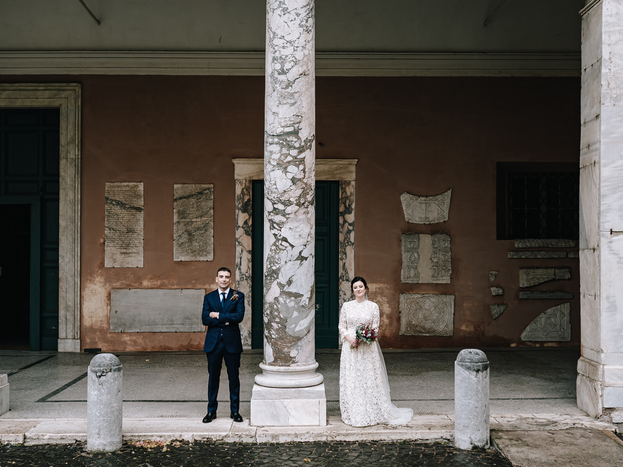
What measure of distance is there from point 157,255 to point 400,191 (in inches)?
164

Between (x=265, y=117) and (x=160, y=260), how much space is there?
4498 millimetres

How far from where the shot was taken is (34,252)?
9113 millimetres

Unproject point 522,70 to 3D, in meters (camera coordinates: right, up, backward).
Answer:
(3.52, 2.72, -9.38)

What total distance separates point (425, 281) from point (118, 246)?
16.6 feet

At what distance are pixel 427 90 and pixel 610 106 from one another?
4149 mm

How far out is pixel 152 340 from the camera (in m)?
9.04

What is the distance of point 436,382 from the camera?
6.98 meters

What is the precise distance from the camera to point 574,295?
30.4 ft

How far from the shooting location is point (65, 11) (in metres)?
8.92

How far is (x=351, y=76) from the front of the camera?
925 centimetres

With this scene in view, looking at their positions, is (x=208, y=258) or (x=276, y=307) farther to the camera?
(x=208, y=258)

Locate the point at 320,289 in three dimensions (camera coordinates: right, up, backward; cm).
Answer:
(14, -94, -923)

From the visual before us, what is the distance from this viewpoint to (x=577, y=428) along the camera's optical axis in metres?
5.28

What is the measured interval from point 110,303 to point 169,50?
4265 millimetres

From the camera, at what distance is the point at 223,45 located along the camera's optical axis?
9103mm

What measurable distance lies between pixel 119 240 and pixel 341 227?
3649 mm

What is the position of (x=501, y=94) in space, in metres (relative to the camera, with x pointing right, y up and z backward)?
(3.19, 2.33, -9.40)

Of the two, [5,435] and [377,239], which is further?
[377,239]

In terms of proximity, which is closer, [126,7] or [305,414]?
[305,414]

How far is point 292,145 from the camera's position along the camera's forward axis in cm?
527
